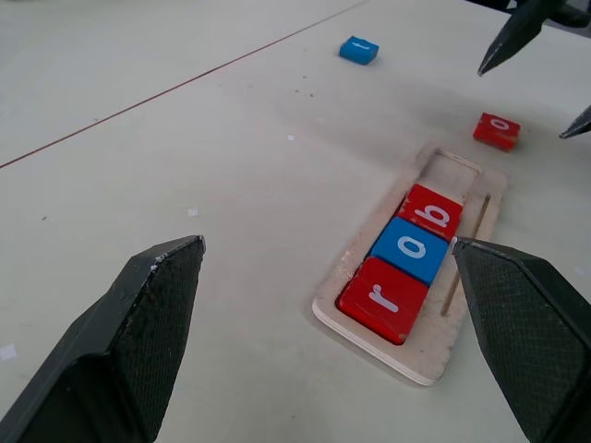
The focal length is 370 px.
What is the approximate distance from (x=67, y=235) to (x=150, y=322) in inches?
4.87

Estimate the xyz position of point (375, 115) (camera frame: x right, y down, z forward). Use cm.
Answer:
(6.1, -8.3, 28.1)

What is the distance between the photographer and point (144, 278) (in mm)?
70

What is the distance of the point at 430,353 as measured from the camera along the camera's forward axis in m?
0.15

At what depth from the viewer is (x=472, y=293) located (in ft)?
0.31

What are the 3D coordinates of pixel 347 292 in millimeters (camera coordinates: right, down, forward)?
(22, 30, 159)

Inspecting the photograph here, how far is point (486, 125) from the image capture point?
27.9 cm

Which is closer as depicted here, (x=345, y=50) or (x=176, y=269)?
(x=176, y=269)

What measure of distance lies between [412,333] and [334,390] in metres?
0.04

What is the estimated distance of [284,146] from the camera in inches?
9.33

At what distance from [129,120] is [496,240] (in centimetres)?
22.8

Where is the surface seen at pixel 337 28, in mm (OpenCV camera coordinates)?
(44, -207, 383)

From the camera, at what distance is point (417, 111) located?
296 mm

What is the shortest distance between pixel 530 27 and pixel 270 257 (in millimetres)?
232

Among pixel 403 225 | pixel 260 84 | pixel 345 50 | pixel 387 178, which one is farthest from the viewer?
pixel 345 50

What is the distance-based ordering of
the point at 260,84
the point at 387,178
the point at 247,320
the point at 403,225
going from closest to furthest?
the point at 247,320, the point at 403,225, the point at 387,178, the point at 260,84

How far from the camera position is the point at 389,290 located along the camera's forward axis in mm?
163

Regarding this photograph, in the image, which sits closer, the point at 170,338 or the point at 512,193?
the point at 170,338

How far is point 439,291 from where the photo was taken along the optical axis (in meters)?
0.17

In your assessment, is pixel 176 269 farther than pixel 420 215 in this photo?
No

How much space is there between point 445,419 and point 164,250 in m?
0.12

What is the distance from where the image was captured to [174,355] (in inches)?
3.11

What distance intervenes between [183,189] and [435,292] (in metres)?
0.14
